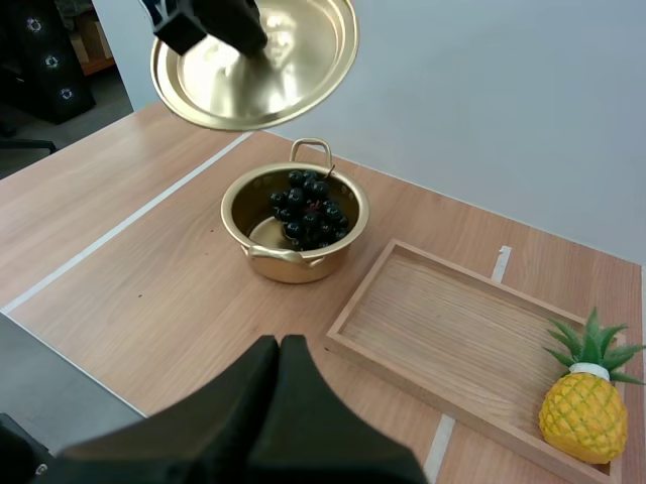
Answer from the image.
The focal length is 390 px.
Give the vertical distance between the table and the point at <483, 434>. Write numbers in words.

zero millimetres

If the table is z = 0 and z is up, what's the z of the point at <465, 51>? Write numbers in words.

two hundred millimetres

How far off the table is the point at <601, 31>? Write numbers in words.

two hundred forty-four millimetres

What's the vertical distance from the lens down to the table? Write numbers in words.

three hundred sixty millimetres

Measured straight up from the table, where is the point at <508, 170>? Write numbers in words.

seventy-two millimetres

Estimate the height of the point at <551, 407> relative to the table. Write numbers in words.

forty-nine millimetres

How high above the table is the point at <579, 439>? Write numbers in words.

fifty-five millimetres

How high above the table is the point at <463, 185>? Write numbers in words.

twenty-six millimetres

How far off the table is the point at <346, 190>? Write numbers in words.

sixty-one millimetres

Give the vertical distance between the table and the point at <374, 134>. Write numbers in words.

fifty-nine millimetres

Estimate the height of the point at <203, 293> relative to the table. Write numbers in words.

zero millimetres

